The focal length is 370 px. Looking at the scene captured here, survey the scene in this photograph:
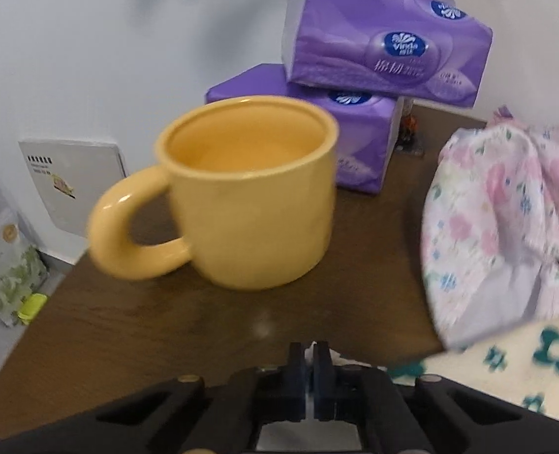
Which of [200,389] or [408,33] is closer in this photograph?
[200,389]

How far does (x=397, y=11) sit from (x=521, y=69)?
270mm

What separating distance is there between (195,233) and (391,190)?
6.21 inches

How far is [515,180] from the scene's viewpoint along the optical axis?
7.06 inches

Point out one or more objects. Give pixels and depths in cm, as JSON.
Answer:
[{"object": "yellow mug", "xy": [249, 200], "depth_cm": 16.8}]

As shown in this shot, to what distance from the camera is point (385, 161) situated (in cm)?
24.3

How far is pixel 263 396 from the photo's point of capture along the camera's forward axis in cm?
9.2

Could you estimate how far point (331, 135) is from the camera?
0.181m

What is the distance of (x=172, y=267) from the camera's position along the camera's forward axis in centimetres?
20.7

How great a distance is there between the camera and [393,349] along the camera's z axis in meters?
0.173

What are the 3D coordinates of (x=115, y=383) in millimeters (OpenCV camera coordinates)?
(-87, 78, 163)

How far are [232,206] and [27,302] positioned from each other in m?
1.344

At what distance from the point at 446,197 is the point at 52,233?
1213 mm

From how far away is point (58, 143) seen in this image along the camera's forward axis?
0.756 metres

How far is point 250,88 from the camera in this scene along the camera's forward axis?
9.99 inches

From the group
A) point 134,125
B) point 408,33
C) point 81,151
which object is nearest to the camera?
point 408,33

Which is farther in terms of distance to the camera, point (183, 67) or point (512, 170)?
point (183, 67)

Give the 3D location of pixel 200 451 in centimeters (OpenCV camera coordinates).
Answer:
(-1.6, 4.2, 5.9)
